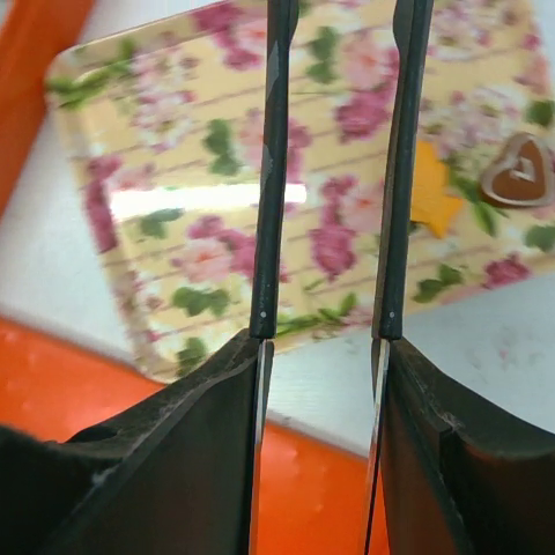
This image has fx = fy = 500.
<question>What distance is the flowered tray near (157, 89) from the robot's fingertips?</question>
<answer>0.239 meters</answer>
